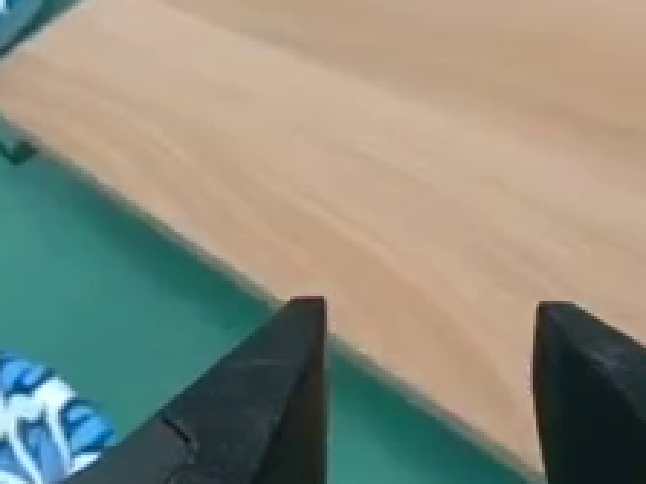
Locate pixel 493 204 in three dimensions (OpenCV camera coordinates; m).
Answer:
(0.054, -0.012, 0.292)

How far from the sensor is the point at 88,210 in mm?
422

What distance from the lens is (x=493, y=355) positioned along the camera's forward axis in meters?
0.260

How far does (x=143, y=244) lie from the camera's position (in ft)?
1.305

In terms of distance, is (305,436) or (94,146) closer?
(305,436)

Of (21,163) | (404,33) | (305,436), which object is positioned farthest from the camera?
(21,163)

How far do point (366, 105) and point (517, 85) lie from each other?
55 millimetres

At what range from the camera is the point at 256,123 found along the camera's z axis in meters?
0.350

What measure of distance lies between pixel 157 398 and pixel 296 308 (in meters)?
0.251

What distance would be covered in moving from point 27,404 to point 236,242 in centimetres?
8.3

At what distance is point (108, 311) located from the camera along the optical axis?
378 mm

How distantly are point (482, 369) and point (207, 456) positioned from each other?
19.8 centimetres

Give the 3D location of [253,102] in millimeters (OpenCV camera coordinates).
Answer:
(-26, -54, 359)

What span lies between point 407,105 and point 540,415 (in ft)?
0.785

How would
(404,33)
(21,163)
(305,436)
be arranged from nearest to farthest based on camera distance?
(305,436)
(404,33)
(21,163)

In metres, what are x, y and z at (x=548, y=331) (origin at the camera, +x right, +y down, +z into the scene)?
(0.024, 0.009, 0.098)

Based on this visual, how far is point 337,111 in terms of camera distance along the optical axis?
13.40 inches

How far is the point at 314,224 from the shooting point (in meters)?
0.309

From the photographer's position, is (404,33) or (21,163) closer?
(404,33)

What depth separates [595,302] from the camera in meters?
0.261

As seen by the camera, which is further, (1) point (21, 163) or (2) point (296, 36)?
(1) point (21, 163)

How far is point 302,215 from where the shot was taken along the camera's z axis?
0.313 m

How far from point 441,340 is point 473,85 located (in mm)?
105
